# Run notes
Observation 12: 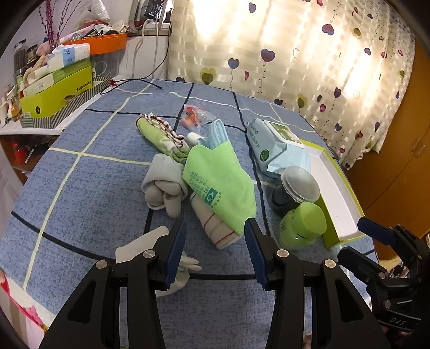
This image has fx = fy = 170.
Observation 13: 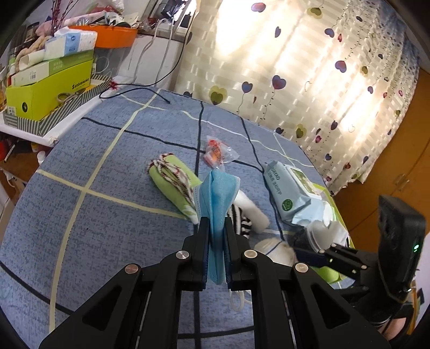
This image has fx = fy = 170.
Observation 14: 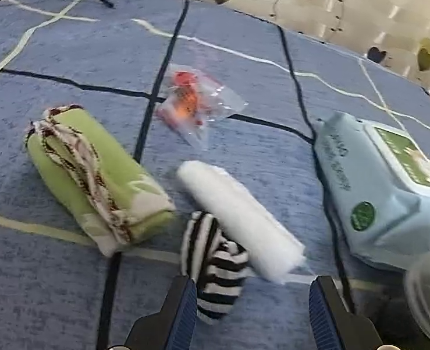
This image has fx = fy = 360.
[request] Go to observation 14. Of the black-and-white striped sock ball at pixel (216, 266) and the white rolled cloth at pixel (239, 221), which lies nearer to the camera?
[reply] black-and-white striped sock ball
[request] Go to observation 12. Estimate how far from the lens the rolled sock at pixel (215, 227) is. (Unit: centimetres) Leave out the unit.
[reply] 17.4
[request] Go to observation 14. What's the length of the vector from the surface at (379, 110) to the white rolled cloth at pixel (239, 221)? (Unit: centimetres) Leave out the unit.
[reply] 35.7
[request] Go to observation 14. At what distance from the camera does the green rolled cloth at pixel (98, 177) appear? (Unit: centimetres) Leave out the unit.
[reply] 20.2
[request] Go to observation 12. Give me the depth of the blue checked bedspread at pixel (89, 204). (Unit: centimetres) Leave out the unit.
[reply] 17.9
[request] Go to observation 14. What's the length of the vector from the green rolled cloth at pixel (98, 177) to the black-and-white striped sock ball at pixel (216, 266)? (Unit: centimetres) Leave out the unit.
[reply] 8.5
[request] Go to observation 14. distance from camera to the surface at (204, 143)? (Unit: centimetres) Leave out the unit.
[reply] 29.6
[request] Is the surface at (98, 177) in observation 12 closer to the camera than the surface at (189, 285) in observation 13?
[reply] No
